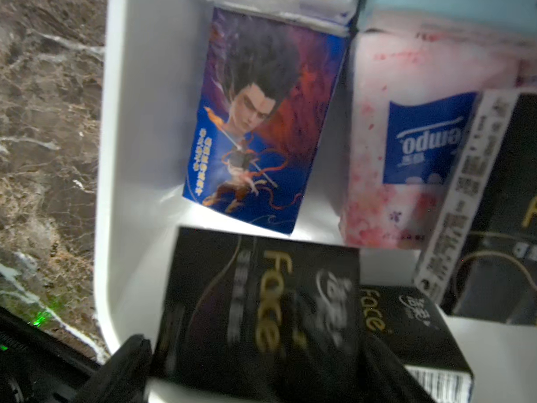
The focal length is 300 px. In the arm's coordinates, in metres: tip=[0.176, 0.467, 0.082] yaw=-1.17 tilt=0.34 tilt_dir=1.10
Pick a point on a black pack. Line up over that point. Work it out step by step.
Black pack: pixel (255, 298)
Where the gripper would land: (249, 344)
Error right in the picture ≈ 0.004 m
Error up in the picture ≈ 0.021 m
Picture right, in the arm's axes = (cos(yaw), sin(yaw)) = (cos(-1.17), sin(-1.17)) = (0.390, -0.921)
Picture up, in the arm's axes = (-sin(yaw), cos(yaw)) = (0.921, 0.390)
Move = error right × picture right + error up × picture up = 0.004 × (0.390, -0.921) + 0.021 × (0.921, 0.390) = (0.021, 0.005) m
New position = tip + move = (0.176, 0.467) + (0.021, 0.005) = (0.197, 0.472) m
Distance to move = √(0.021² + 0.005²) = 0.022 m
Already lined up (within 0.02 m)? 0.022 ≥ 0.02, so no
